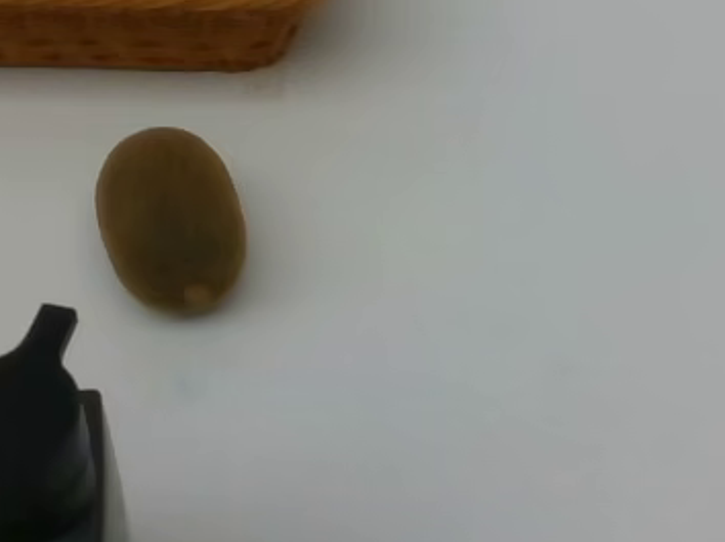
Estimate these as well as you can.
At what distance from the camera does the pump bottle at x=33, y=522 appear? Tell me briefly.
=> 27.5 centimetres from the camera.
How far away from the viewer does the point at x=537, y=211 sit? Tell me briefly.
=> About 50.5 centimetres from the camera.
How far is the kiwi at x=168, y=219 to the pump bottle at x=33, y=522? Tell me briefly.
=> Roughly 18.3 centimetres in a straight line.
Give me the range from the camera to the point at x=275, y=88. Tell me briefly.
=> Looks like 55.3 centimetres.
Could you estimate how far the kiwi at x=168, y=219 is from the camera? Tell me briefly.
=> 44.2 centimetres from the camera.
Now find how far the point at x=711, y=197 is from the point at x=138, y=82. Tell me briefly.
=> About 25.4 centimetres, straight-line.
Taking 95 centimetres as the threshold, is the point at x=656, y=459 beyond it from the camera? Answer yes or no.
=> no
